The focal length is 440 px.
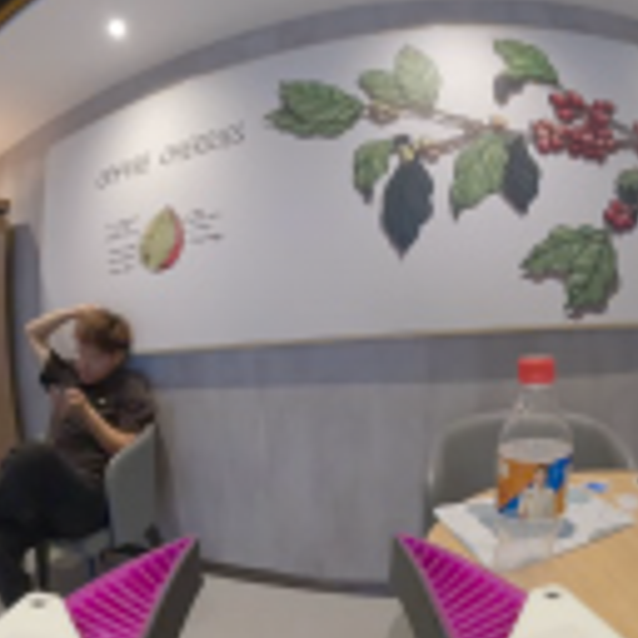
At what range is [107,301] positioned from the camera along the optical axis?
1790 mm

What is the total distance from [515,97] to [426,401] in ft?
3.883

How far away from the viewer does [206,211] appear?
1650 mm

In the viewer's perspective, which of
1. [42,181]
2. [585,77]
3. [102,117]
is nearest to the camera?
[585,77]

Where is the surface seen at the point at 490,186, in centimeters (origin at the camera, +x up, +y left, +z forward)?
(46.6, -58.8, 137.1)

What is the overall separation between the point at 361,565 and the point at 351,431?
580mm

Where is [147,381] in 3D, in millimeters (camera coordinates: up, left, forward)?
(-257, 744, 1777)

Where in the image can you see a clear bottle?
(530, 441)

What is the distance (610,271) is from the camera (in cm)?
126.3

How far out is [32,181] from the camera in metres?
1.950

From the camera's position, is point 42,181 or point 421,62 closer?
point 421,62

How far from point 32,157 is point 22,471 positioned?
189.6 cm

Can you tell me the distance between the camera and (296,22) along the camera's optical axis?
1.559m

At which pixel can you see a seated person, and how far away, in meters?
[77, 421], 1.468 meters

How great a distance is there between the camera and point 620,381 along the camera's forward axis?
127.4 centimetres

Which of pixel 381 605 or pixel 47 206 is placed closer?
pixel 381 605

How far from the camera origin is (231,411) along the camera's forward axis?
5.503 ft

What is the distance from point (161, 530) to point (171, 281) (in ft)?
3.849

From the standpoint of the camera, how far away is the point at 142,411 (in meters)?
1.641
